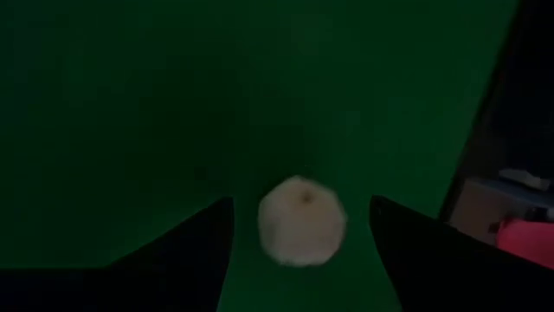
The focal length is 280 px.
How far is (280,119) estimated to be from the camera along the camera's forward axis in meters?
0.144

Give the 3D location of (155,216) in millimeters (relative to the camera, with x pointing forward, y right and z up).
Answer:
(135, -60, -28)

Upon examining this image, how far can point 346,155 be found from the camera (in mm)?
164

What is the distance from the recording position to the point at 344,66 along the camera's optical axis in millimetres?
148

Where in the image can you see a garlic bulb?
(301,219)

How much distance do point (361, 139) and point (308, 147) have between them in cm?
3.4

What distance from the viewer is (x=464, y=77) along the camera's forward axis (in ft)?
0.588

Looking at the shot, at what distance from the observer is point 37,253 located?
0.400 feet

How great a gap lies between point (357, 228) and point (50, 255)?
164mm

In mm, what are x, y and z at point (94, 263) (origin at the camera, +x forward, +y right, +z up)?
(131, -87, -50)

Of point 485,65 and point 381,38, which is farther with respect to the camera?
point 485,65

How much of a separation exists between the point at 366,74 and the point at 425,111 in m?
0.052

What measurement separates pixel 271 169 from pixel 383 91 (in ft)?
0.259

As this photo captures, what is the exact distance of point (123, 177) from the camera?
126mm

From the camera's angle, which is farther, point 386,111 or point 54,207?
point 386,111

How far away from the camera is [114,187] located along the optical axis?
12.6cm

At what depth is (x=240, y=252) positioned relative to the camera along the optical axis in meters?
0.157

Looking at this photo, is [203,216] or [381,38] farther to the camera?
[381,38]
